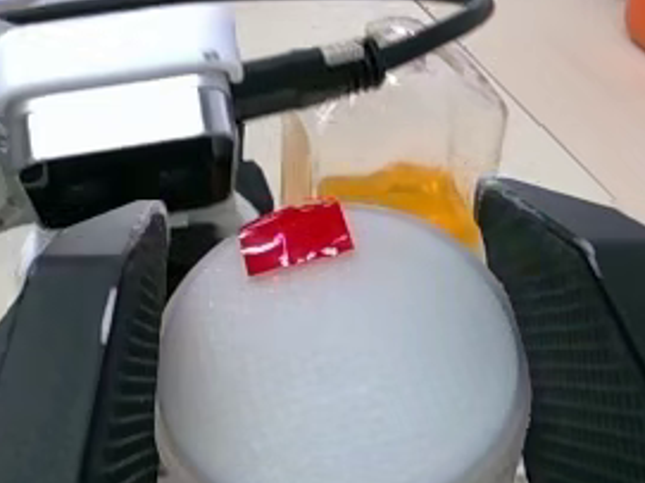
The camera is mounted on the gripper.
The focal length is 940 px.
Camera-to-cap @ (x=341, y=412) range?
8.4 cm
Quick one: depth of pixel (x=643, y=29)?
66.9 cm
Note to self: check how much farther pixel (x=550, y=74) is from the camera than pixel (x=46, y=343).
57.7 cm
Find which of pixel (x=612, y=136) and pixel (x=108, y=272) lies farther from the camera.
pixel (x=612, y=136)
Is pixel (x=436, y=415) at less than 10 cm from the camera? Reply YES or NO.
YES
